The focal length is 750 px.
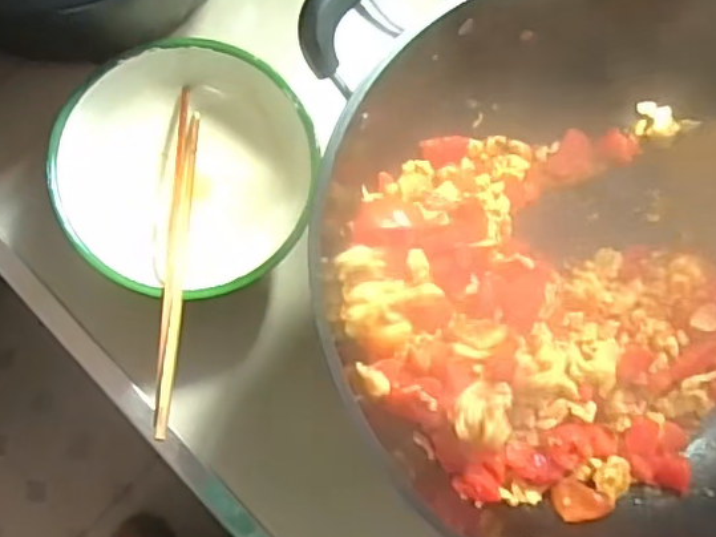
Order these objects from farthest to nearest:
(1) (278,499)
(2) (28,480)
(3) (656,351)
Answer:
(2) (28,480) → (1) (278,499) → (3) (656,351)

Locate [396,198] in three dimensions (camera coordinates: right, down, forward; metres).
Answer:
(0.021, -0.043, 0.463)

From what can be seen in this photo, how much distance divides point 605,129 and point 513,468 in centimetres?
23.3

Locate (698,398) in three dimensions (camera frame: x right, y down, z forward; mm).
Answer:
(199, 77, 504)

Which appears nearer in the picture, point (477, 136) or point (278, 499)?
point (477, 136)

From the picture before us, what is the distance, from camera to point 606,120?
0.533 meters

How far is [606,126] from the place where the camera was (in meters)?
0.535

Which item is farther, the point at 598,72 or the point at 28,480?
the point at 28,480

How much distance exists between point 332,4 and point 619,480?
0.320 meters

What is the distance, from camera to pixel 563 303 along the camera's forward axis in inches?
19.51

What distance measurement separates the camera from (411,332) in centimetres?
44.7

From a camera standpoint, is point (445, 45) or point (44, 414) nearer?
point (445, 45)

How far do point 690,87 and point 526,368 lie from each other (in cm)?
21.3

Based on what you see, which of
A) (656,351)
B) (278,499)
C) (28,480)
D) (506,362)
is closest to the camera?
(506,362)

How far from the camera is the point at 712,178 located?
519 mm

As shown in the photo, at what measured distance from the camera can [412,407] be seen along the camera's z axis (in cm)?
44.3

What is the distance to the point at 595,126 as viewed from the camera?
21.09 inches

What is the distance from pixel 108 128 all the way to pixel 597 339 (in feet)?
1.163

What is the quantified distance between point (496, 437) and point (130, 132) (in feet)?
1.067

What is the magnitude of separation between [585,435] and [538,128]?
20.2 cm

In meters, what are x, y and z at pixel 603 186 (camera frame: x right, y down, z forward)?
(0.160, -0.056, 0.541)

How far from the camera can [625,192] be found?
53.9 cm

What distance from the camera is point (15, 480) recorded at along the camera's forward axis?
1.157 meters
